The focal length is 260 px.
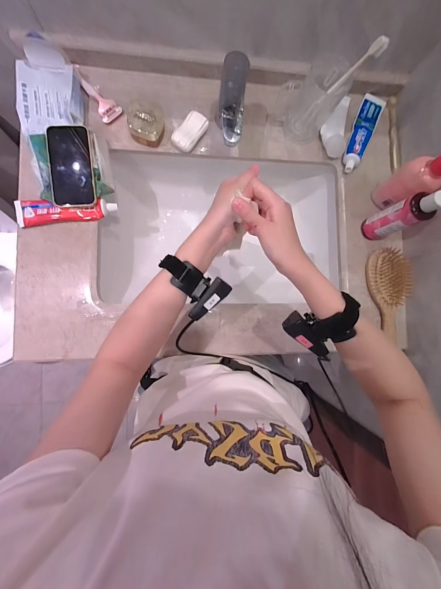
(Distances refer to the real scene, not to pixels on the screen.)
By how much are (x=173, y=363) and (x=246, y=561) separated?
333 millimetres

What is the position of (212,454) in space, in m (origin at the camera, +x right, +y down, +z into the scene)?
(-0.007, 0.139, 0.223)

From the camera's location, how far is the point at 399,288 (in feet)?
1.751

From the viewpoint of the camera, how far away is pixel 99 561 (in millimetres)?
139

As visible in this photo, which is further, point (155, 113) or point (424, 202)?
point (155, 113)

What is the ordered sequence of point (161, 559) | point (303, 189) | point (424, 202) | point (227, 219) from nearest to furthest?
point (161, 559), point (227, 219), point (424, 202), point (303, 189)

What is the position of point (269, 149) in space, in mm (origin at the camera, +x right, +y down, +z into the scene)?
(107, -317, 561)

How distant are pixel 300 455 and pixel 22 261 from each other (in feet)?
1.799

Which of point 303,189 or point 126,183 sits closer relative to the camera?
point 126,183

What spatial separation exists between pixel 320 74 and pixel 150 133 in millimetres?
356

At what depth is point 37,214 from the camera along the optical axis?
1.549 feet

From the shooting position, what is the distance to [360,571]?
0.147 m

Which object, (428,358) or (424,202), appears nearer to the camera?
(424,202)

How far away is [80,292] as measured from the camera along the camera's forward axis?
1.596 ft

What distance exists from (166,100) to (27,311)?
0.502m

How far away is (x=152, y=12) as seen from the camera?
1.545 ft

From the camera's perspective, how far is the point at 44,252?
0.483m

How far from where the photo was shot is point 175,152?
536 mm

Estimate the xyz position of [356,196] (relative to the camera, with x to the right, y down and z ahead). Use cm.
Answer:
(30.6, -22.2, 57.8)

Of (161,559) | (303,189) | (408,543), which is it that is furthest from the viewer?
(303,189)

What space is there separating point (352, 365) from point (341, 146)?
483 mm

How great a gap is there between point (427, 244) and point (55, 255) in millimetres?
731

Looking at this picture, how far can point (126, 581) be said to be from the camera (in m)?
0.132
